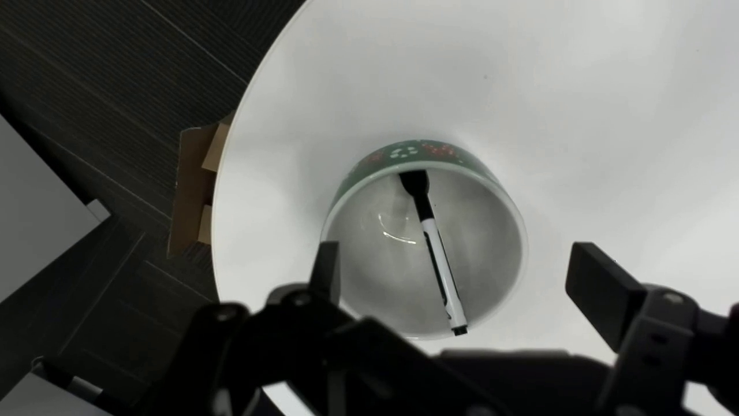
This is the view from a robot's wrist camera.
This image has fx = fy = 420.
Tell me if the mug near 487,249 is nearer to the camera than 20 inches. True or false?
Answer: True.
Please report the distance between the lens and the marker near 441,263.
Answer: 10.7 inches.
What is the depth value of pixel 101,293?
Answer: Around 50.5 inches.
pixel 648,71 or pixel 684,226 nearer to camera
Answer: Pixel 648,71, I think.
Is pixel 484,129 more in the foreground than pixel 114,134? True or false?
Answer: True.
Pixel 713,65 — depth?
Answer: 10.9 inches, roughly.
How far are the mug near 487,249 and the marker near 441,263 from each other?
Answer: About 1.6 inches apart.
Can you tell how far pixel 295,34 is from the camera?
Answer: I'd say 11.0 inches.
